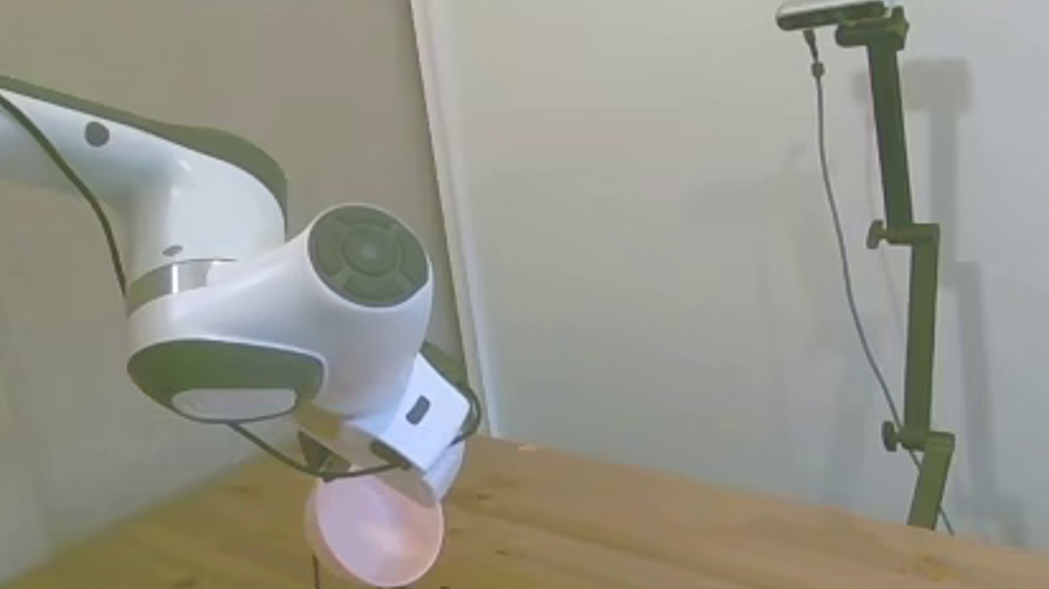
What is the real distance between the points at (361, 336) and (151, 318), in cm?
11.7
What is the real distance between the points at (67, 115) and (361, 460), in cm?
32.6
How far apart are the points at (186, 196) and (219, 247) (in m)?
0.04
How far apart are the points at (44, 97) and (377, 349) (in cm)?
22.6
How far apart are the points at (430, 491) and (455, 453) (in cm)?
3.2
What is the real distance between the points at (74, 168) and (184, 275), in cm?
8.7
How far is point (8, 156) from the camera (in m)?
0.53
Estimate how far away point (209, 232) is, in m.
0.58
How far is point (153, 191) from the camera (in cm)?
59.4
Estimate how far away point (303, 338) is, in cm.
56.4
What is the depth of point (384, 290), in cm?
55.3
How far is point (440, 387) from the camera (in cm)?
69.4
